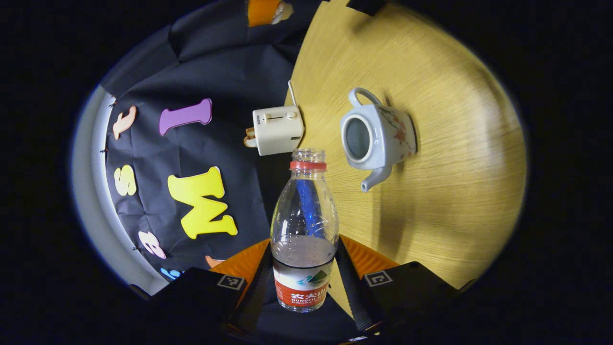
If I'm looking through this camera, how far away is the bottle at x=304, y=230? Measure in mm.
Estimated at 98 millimetres.
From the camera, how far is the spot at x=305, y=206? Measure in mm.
Roughly 101 millimetres.
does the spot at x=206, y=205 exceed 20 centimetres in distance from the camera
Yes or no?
yes
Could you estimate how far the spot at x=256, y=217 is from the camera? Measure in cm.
That's 53.9 centimetres.
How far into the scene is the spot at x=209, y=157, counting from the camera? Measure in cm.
The spot at x=209, y=157 sits about 50.3 centimetres away.
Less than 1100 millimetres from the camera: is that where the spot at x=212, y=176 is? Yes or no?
yes
